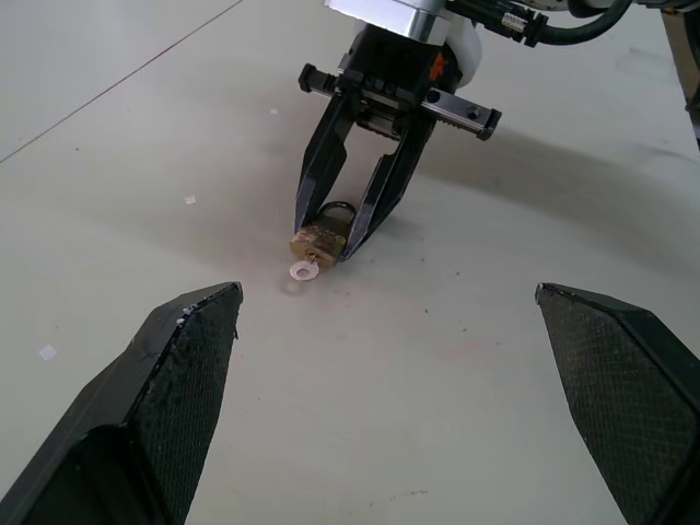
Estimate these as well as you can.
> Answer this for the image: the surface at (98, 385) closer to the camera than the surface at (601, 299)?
yes
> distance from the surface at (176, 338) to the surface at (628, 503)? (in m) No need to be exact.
0.08 meters
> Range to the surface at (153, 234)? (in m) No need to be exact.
0.20 meters
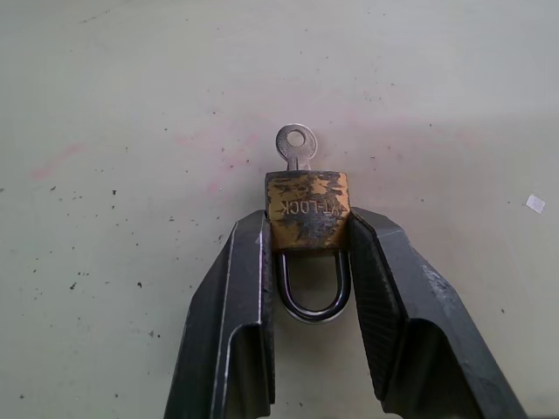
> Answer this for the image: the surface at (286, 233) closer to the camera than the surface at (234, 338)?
no
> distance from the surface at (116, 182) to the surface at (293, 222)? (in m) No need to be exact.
0.06 meters
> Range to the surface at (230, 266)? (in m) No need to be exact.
0.07 meters
